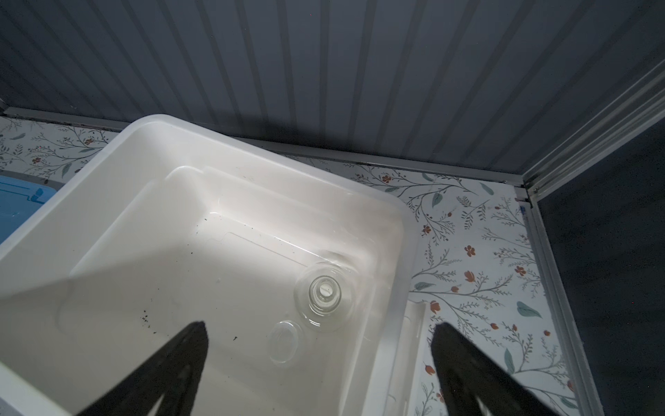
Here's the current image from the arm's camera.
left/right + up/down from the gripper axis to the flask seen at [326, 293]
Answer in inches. 0.5 inches to the right and 7.0 inches down
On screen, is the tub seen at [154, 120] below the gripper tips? No
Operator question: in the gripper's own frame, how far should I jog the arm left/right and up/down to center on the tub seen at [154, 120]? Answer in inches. 7.2 inches to the left and 1.8 inches up
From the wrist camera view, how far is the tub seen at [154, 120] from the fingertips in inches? About 11.3 inches
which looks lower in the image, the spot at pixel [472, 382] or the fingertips The spot at pixel [472, 382]
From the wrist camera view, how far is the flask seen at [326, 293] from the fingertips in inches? About 10.1 inches
